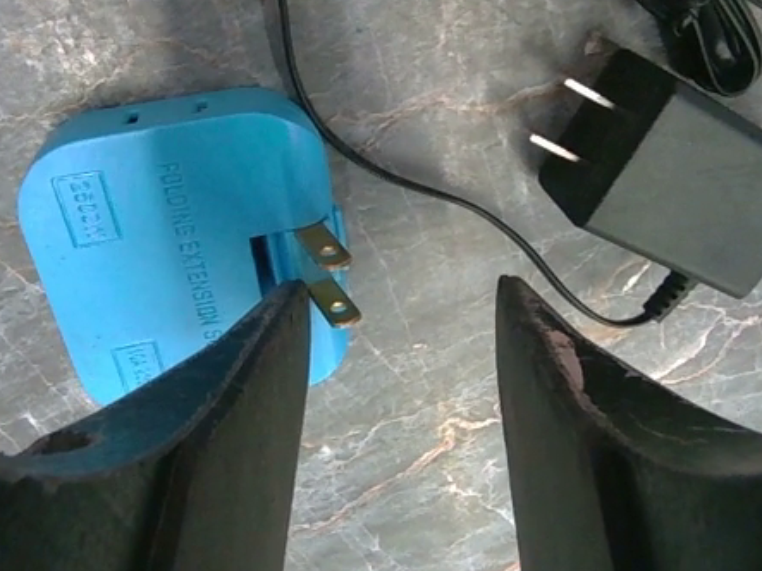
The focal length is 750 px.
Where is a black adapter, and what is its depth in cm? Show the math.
Pixel: (668, 174)
Opposite edges: (626, 249), (718, 102)
Span in pixels = sqrt((718 - 626)^2 + (249 - 102)^2) = 173 px
True span ≈ 3.4 cm
Distance from the camera = focal length * true span / span in pixels = 750 * 3.4 / 173 = 14.7 cm
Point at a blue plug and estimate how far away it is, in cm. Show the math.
Pixel: (176, 208)
Opposite edges: (38, 273), (344, 224)
Span in pixels = sqrt((344 - 38)^2 + (273 - 224)^2) = 310 px
True span ≈ 5.9 cm
Distance from the camera = focal length * true span / span in pixels = 750 * 5.9 / 310 = 14.3 cm
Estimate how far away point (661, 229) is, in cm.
15.2
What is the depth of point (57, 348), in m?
0.16
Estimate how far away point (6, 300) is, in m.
0.16
